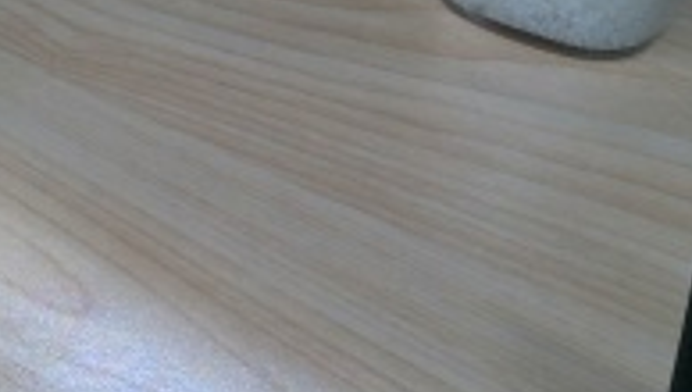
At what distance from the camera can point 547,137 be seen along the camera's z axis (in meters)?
0.26

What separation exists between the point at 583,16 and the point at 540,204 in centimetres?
9.0

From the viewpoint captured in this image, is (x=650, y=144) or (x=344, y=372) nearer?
(x=344, y=372)

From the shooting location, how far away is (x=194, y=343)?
17.6 cm

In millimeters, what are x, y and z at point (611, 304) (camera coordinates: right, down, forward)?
(66, 27, 207)

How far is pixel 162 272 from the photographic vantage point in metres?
0.19

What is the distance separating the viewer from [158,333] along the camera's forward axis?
0.577 ft

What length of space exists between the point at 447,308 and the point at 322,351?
1.39 inches

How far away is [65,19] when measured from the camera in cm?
27.0

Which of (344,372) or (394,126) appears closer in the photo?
(344,372)

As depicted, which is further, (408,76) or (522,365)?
(408,76)

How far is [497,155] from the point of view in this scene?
0.810 ft

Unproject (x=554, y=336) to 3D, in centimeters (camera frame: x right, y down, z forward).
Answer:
(4.9, 3.4, 19.5)

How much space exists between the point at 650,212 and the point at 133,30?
17.7 centimetres

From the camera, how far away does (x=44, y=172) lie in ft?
0.69

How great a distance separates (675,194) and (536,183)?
0.04 meters

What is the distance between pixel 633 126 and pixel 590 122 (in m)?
0.01

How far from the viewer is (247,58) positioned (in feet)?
0.88

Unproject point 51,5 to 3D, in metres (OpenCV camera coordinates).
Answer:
(-0.109, -0.071, 0.276)

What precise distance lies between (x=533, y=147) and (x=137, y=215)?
0.408 ft

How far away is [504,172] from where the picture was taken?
0.24 metres
